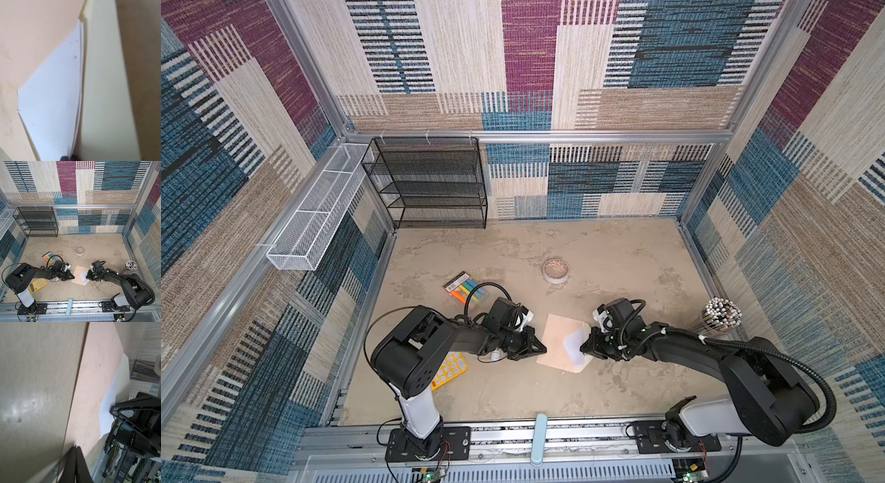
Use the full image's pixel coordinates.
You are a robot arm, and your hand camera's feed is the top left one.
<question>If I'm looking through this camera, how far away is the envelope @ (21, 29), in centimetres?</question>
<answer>Approx. 9.2 cm.</answer>
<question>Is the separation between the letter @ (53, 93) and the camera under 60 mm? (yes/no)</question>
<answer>No.</answer>
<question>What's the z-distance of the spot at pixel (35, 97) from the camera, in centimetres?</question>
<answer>Approx. 10.5 cm.</answer>
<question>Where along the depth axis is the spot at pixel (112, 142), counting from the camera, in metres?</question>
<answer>Approx. 0.082 m.</answer>
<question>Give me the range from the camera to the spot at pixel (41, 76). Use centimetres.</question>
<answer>Approx. 9.5 cm.</answer>
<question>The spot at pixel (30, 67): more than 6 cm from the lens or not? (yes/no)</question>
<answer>Yes.</answer>
